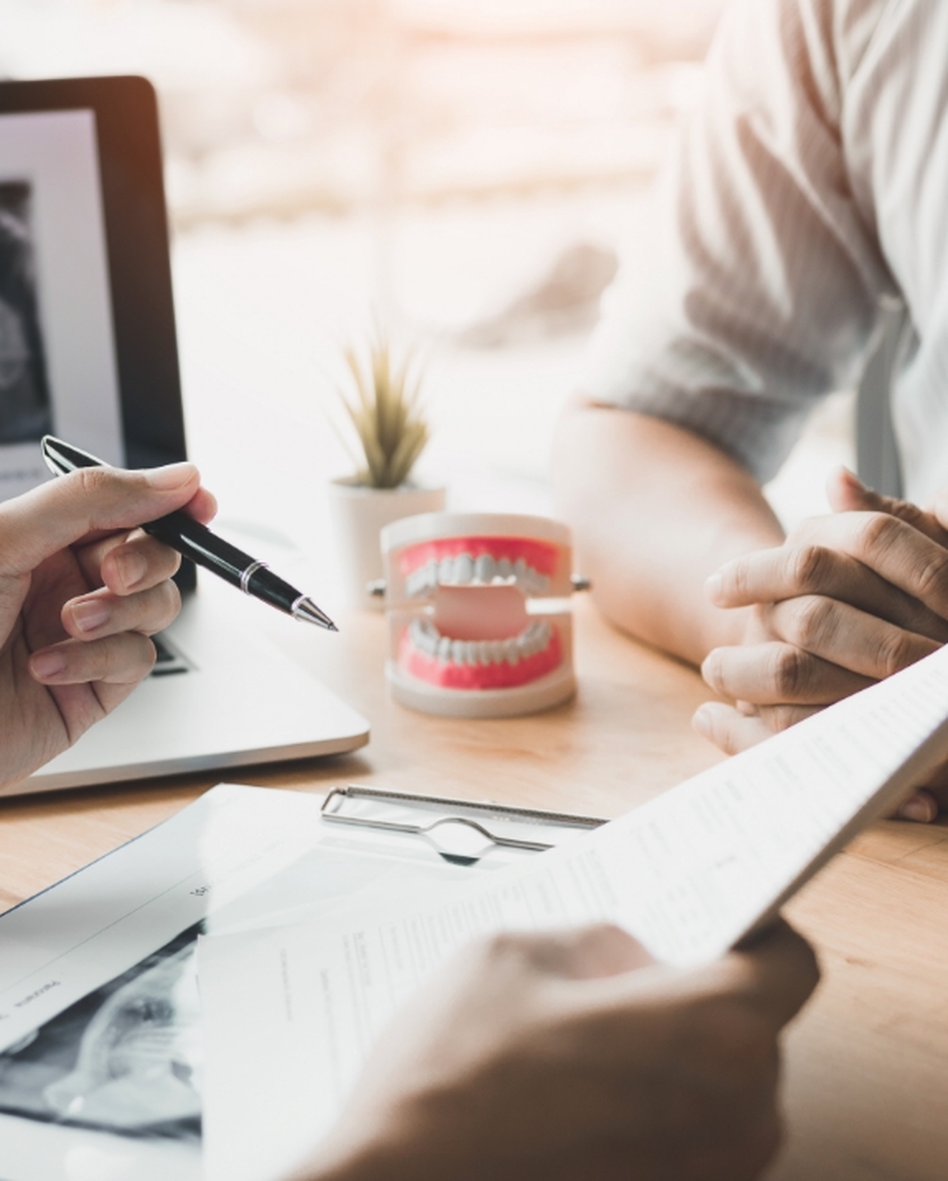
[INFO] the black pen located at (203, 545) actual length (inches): 5
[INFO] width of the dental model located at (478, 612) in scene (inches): 3
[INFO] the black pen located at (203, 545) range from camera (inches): 27
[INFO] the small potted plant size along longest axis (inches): 5
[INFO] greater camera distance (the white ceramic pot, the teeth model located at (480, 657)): white ceramic pot
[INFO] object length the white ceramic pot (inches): 3
